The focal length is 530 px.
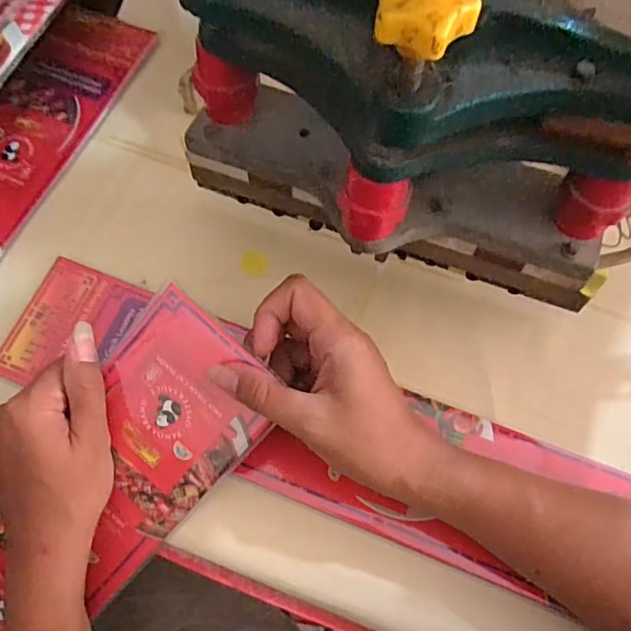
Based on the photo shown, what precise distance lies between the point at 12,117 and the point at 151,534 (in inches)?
15.10

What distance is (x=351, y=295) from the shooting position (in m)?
0.423

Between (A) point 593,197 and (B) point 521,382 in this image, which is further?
(B) point 521,382

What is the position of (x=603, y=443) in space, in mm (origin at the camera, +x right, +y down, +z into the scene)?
(206, 94, 374)

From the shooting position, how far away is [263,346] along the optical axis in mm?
322

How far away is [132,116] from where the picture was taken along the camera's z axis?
0.491 m

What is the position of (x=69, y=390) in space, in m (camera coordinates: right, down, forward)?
(-0.154, 0.048, 0.322)

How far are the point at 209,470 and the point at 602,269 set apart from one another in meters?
0.291

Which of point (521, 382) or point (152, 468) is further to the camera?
point (521, 382)

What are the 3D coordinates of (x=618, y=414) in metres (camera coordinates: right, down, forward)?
(0.218, 0.074, 0.379)

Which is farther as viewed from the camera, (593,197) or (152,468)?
(152,468)

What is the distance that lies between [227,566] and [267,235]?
0.835 feet

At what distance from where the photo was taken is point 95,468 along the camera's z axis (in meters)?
0.318

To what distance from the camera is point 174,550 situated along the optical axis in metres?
0.338

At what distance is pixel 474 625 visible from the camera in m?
0.310

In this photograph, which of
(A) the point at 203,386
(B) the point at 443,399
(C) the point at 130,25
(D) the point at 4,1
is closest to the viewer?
(A) the point at 203,386

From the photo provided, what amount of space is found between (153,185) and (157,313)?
0.173 metres

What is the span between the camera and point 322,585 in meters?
0.327

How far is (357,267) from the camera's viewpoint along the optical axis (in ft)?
1.420

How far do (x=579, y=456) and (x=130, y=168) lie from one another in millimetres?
424

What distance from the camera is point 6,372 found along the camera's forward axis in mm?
384

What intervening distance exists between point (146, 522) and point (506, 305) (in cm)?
31.1

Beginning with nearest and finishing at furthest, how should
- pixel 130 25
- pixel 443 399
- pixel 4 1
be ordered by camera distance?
pixel 443 399, pixel 4 1, pixel 130 25
